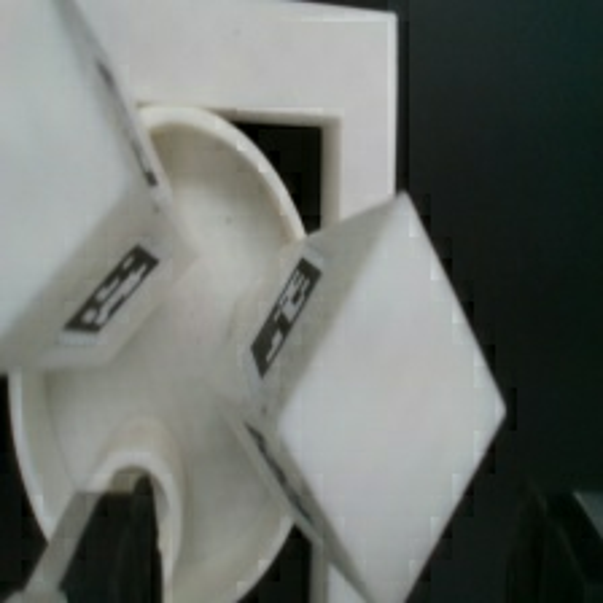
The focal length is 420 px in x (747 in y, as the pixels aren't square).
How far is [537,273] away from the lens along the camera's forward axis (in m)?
0.198

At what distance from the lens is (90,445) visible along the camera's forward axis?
6.20 inches

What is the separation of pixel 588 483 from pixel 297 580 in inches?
5.87

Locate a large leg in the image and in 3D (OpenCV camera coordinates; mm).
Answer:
(391, 405), at (17, 12, 84)

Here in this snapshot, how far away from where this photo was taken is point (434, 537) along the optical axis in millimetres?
88

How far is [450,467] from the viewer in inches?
3.46

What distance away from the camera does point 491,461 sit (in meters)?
0.202

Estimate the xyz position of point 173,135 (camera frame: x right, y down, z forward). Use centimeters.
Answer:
(-4.6, -3.1, 14.8)

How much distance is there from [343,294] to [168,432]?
0.341 ft

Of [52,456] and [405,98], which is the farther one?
[405,98]

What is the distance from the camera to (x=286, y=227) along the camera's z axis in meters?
0.155

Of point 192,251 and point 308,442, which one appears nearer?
point 308,442

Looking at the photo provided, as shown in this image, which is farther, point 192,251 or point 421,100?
point 421,100

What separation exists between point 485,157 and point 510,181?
0.014 m

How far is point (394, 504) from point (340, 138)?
8.2 cm

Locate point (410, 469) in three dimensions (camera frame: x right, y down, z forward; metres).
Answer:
(0.021, 0.020, 0.086)

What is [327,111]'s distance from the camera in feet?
0.477

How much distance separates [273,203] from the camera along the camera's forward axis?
16.1cm
